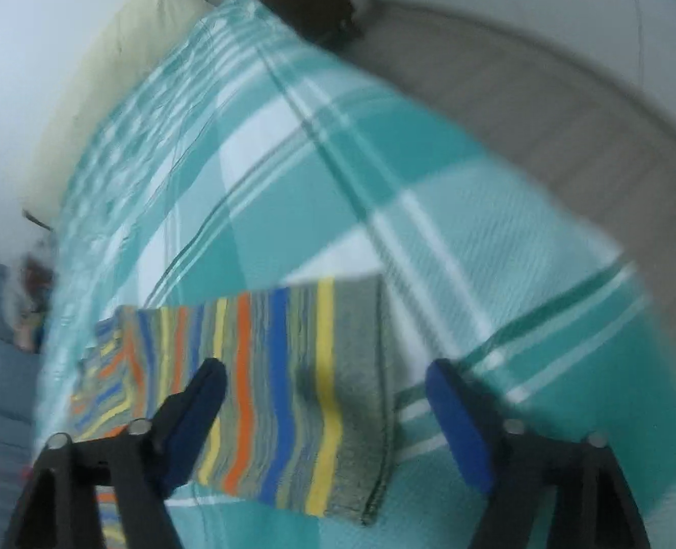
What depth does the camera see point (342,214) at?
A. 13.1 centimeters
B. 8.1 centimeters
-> A
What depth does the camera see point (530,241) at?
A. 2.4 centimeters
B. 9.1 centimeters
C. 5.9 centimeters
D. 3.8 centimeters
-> B
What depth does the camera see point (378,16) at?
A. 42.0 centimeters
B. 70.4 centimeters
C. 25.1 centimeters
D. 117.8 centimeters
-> D
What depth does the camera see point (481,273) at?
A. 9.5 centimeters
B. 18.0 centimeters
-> A
